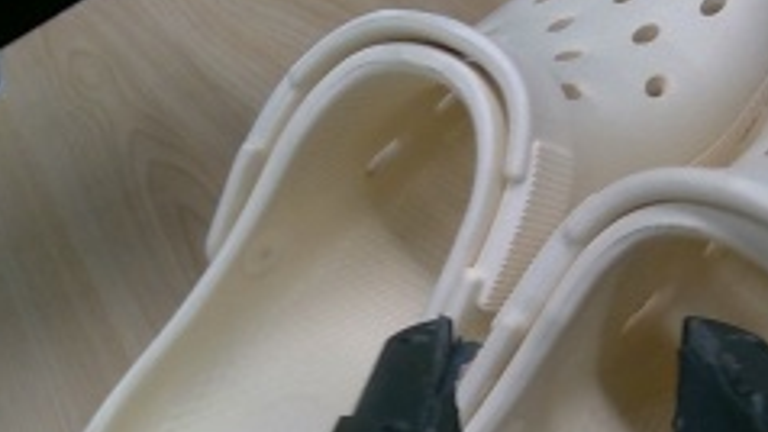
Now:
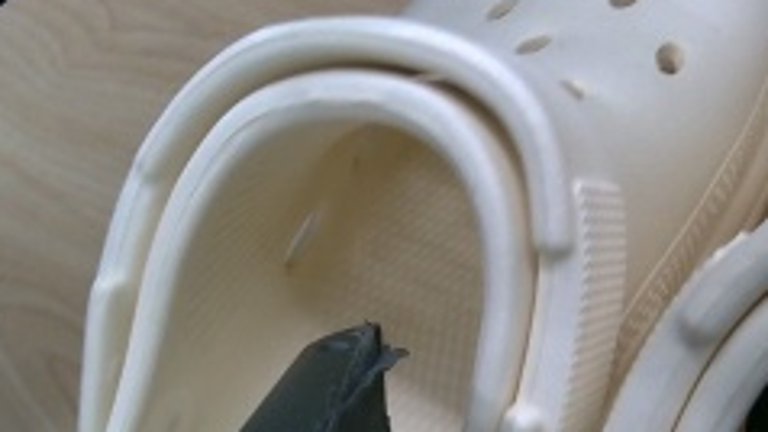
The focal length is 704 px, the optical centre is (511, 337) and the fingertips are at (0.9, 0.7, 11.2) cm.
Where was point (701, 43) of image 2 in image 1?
[684, 80]
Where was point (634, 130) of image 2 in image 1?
[609, 126]
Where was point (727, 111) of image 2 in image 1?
[686, 129]
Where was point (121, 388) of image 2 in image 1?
[240, 218]
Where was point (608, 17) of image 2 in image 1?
[626, 48]
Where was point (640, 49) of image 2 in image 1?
[637, 75]
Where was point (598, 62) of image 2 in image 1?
[604, 77]
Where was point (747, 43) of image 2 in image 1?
[721, 87]
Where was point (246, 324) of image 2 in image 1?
[331, 203]
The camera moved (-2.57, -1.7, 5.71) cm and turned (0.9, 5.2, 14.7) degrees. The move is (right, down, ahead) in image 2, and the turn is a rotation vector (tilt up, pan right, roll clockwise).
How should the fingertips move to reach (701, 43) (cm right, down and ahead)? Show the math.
Match in image 1: (684, 80)
Lens distortion: small
Without the rotation = (684, 80) rotated by (-0.9, -5.2, -14.7) degrees = (550, 69)
Parallax in x = 550 - 701 = -151 px
Pixels from centre = 550 - 511 = 39 px
Depth = (focal length * move right - pixels from centre * move ahead) / parallax = (704 * (-2.57) - 39 * 5.71) / (-151) = (-1809.28 - 222.69) / (-151) = -2031.97 / (-151) = 13.5 cm
Right of the camera = (x - centre x) * depth / focal length = (701 - 511) * 13.5 / 704 = 3.6 cm
Down from the camera = (y - centre y) * depth / focal length = (43 - 337) * 13.5 / 704 = -5.6 cm
Offset = (right, down, depth) - fingertips = (3.6, -5.6, 13.5) - (0.9, 0.7, 11.2) = (2.7, -6.3, 2.3) cm
Between the fingers? no
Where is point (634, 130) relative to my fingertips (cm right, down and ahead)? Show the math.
Match in image 1: (609, 126)
Lens distortion: small
Without the rotation = (609, 126) rotated by (-0.9, -5.2, -14.7) degrees = (490, 129)
Parallax in x = 490 - 634 = -144 px
Pixels from centre = 490 - 511 = -21 px
Depth = (focal length * move right - pixels from centre * move ahead) / parallax = (704 * (-2.57) - (-21) * 5.71) / (-144) = (-1809.28 - (-119.91)) / (-144) = -1689.37 / (-144) = 11.7 cm
Right of the camera = (x - centre x) * depth / focal length = (634 - 511) * 11.7 / 704 = 2.0 cm
Down from the camera = (y - centre y) * depth / focal length = (130 - 337) * 11.7 / 704 = -3.4 cm
Offset = (right, down, depth) - fingertips = (2.0, -3.4, 11.7) - (0.9, 0.7, 11.2) = (1.1, -4.1, 0.5) cm
Between the fingers? no
